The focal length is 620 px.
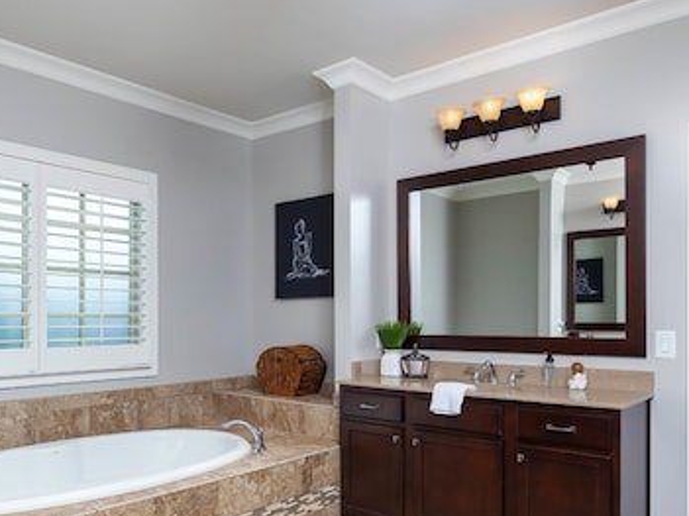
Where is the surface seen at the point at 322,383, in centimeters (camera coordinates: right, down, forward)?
(-15, 84, 405)

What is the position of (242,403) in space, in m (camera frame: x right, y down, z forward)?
(-0.67, 0.95, 3.90)

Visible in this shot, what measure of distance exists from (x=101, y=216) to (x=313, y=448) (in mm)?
1825

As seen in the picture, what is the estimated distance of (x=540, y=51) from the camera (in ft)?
11.2

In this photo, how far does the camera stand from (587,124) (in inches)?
128

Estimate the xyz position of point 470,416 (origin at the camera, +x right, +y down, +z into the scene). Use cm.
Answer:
(59, 75, 289)

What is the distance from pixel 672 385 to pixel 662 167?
0.99m

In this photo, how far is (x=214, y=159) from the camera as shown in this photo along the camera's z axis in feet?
14.4

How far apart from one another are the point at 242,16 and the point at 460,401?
2072mm

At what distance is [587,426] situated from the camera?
2.57 metres

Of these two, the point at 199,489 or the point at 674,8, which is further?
the point at 674,8

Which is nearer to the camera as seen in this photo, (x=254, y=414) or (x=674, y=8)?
(x=674, y=8)

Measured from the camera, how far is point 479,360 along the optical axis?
3.47 meters

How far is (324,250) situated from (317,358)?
28.2 inches

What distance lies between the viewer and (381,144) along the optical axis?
153 inches

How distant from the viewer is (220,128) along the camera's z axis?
14.5ft

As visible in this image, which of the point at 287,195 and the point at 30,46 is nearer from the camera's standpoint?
the point at 30,46

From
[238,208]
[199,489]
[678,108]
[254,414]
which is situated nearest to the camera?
[199,489]

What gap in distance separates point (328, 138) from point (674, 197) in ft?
6.96

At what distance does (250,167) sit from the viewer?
4.64m

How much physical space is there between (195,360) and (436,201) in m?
1.87

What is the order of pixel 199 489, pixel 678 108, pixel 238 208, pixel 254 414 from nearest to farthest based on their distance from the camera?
pixel 199 489 < pixel 678 108 < pixel 254 414 < pixel 238 208

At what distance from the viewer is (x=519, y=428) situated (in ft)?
8.98
